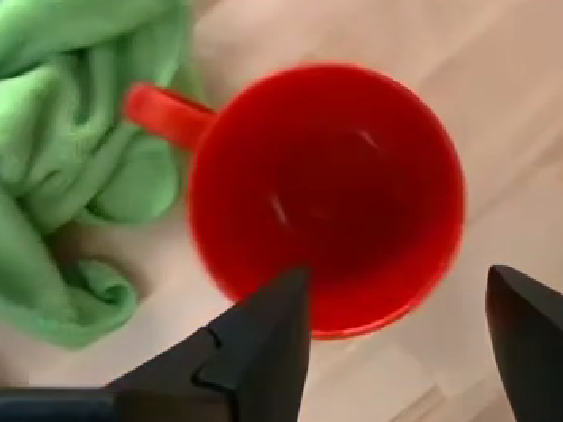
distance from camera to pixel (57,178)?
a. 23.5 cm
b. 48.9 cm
a
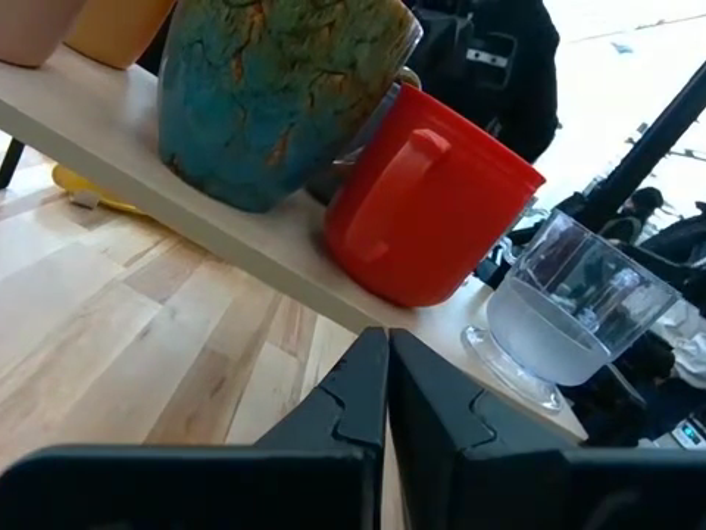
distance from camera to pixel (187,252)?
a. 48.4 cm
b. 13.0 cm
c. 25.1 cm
a
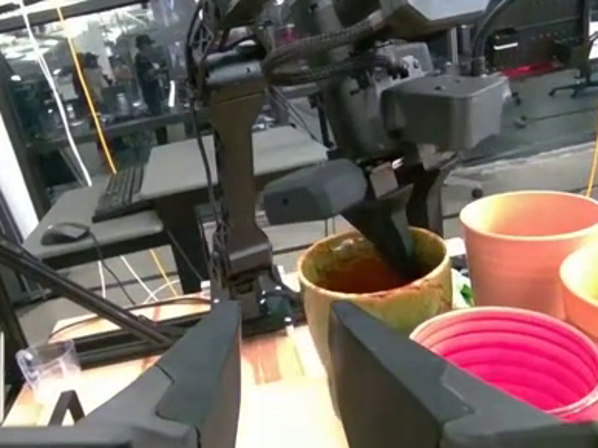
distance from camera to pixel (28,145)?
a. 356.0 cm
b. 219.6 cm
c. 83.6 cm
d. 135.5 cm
a
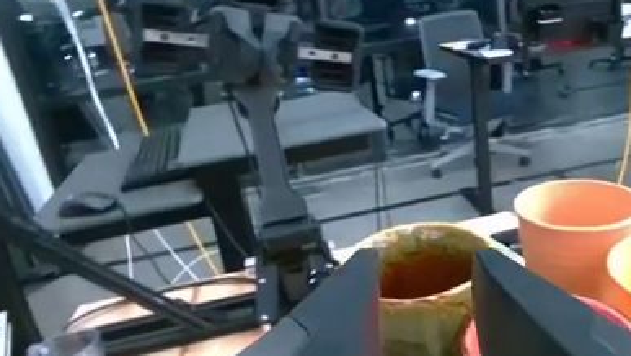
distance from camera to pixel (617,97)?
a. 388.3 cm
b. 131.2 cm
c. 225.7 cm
a
